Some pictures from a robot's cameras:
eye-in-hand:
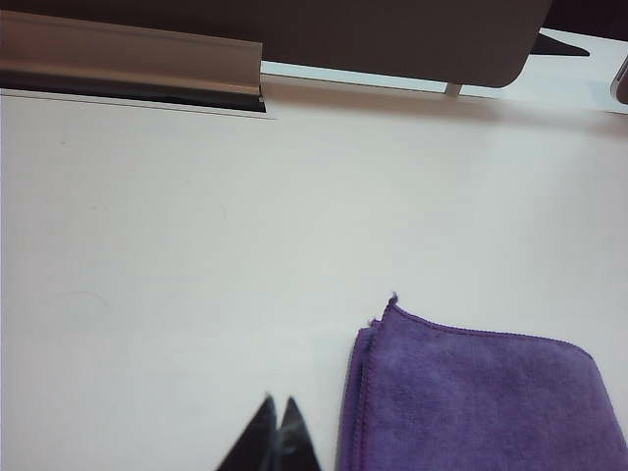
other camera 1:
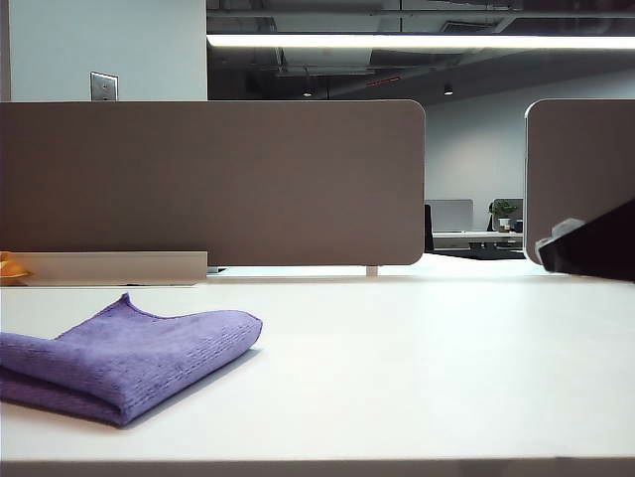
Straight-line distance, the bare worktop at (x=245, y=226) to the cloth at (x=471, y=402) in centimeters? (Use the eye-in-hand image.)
About 20.8 centimetres

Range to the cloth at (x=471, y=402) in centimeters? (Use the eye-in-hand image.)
About 24.6 centimetres

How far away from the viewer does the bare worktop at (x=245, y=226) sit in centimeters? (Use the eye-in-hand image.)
About 35.9 centimetres

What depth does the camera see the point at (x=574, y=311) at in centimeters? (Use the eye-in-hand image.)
About 34.6 centimetres

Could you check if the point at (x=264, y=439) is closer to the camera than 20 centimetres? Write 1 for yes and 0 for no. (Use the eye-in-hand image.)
1

